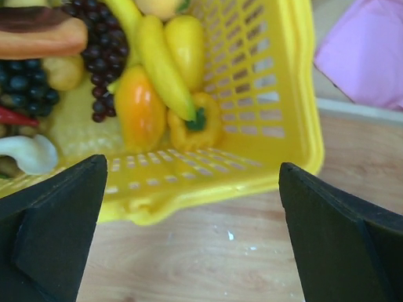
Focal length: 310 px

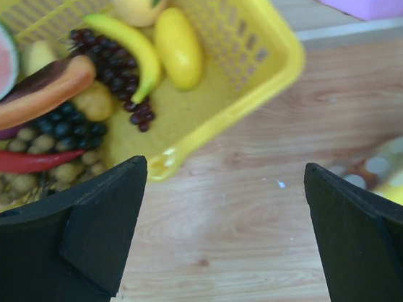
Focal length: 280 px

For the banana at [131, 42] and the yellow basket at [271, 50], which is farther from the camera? The banana, it's more distant.
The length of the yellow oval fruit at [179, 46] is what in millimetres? It's 115 mm long.
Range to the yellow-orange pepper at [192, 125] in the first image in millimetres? Maybe 380 mm.
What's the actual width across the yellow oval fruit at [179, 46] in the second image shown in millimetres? The yellow oval fruit at [179, 46] in the second image shown: about 62 mm.
